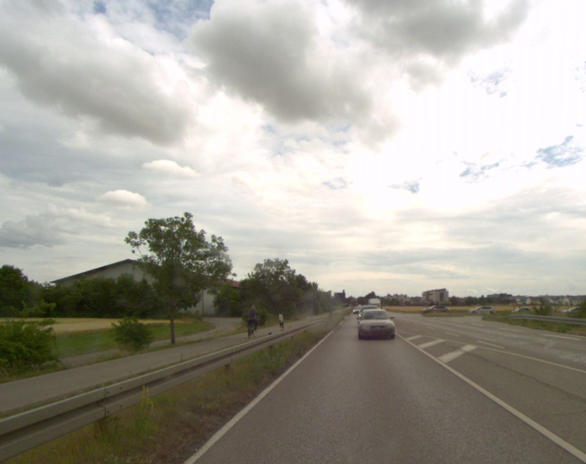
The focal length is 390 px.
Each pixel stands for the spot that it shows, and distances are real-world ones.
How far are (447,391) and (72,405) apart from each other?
7111 millimetres

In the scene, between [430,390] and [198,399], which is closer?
[198,399]

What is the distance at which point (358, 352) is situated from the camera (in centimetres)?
1322

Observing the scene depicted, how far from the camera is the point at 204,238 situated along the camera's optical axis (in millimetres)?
22348

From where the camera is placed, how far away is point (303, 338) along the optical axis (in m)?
16.9

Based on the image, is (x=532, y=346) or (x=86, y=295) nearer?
(x=532, y=346)

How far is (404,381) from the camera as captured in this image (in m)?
7.72

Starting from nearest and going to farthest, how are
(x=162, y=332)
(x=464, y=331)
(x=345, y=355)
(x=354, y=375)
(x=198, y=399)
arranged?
(x=198, y=399)
(x=354, y=375)
(x=345, y=355)
(x=464, y=331)
(x=162, y=332)

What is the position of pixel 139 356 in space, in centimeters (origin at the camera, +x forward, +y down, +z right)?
(1574, 489, -587)

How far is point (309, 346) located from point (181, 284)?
7804mm

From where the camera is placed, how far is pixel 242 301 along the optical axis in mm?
71954

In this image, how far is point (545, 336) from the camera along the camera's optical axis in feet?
52.6

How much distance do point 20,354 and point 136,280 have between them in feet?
166

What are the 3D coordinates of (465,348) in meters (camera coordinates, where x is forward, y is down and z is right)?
(12.91, 4.16, 6.34)

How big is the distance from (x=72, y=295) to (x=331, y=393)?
2484 inches

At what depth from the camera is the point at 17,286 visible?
62364mm

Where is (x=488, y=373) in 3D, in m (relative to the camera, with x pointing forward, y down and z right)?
(8.07, 3.23, 4.58)

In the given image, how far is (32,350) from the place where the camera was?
12225mm

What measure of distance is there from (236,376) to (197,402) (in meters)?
2.04

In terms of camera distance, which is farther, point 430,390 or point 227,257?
point 227,257

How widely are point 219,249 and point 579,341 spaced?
1750 cm

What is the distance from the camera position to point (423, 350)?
43.1 feet

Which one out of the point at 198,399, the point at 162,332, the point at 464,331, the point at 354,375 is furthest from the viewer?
the point at 162,332
